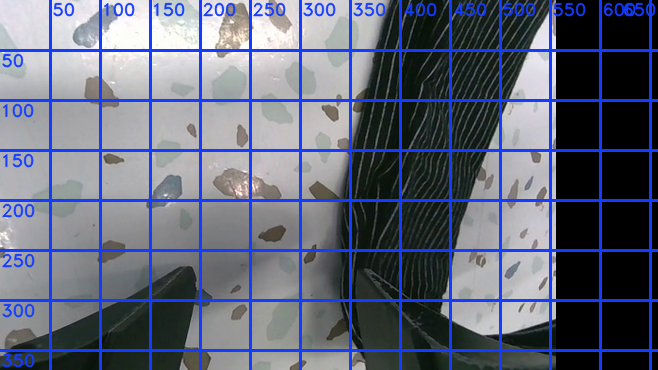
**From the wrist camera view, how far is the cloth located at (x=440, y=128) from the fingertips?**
approximately 11.8 centimeters

